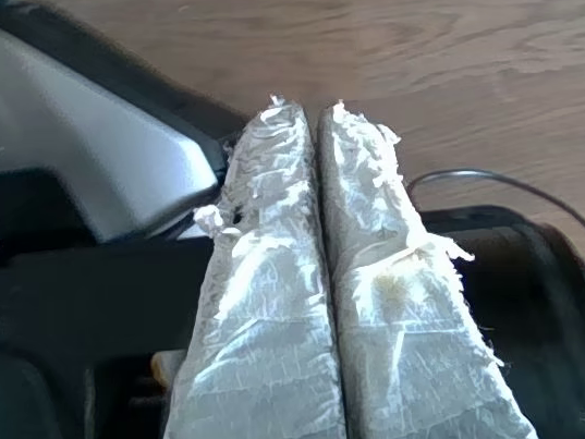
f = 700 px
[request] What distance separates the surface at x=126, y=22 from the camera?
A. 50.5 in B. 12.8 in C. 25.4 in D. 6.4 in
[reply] C.
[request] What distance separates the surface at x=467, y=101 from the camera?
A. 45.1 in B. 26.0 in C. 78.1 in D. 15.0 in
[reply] B.
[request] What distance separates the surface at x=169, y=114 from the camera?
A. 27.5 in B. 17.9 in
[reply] B.
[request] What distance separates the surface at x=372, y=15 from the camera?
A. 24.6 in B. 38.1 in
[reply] A.
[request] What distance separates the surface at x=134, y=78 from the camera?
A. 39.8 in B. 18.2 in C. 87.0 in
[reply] B.
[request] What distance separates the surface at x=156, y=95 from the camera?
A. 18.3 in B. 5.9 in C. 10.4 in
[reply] A.
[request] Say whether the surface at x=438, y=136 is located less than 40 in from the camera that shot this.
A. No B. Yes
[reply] B.
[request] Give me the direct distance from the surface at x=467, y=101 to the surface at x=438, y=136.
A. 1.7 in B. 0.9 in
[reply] A.
